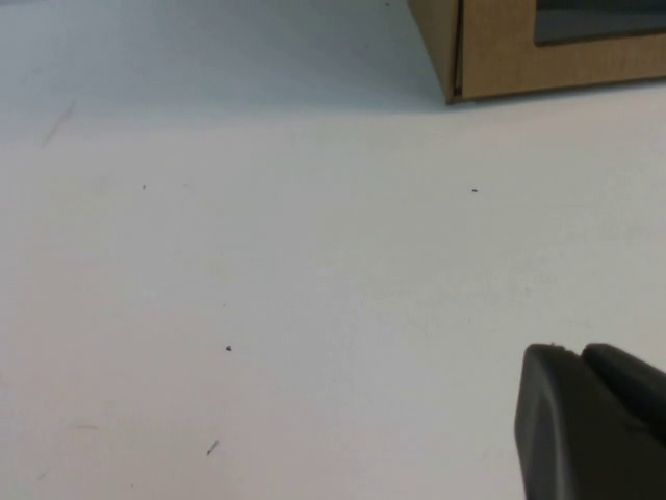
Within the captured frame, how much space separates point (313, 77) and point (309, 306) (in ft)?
0.784

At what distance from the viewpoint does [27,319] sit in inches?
12.31

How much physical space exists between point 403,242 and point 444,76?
15.7 cm

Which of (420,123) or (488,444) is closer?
(488,444)

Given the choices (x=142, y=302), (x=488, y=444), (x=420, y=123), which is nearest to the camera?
(x=488, y=444)

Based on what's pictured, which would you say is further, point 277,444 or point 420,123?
point 420,123

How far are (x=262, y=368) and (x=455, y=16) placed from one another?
10.01 inches

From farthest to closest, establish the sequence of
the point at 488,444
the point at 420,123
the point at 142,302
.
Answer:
the point at 420,123, the point at 142,302, the point at 488,444

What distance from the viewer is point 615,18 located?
40.2 cm

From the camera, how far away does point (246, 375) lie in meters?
0.275

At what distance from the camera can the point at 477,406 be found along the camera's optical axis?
254 mm

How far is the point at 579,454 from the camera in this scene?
7.9 centimetres

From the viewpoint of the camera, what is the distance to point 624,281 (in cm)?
29.8

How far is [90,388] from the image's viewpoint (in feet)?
0.911

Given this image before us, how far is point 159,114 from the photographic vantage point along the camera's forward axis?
0.456m

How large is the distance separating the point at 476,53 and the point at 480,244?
0.480 feet

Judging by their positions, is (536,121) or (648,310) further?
(536,121)

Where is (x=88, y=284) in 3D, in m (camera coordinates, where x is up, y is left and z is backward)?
(-0.014, 0.123, -0.328)

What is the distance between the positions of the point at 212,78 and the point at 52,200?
0.552 ft

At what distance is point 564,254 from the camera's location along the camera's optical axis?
12.39 inches

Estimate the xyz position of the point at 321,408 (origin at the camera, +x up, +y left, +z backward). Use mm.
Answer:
(-62, 2, -259)

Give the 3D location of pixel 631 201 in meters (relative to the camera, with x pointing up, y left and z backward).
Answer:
(0.030, -0.163, -0.340)
